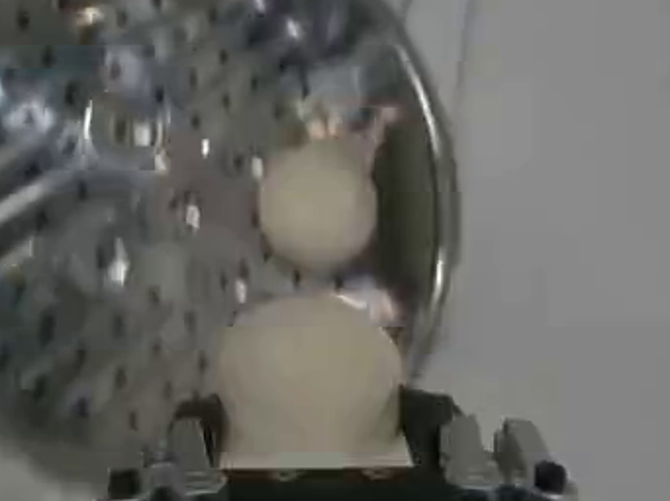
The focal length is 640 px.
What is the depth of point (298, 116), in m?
0.402
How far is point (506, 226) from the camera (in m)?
0.628
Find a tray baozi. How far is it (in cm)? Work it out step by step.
Position in the image: (318, 204)
Endpoints: (309, 142), (326, 270)
Apparent size = sqrt((326 - 309)^2 + (270 - 142)^2) = 129 px
Physical size: about 7.6 cm
Depth = focal length * physical size / apparent size = 640 * 7.6 / 129 = 37.7 cm
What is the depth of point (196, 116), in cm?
37.3
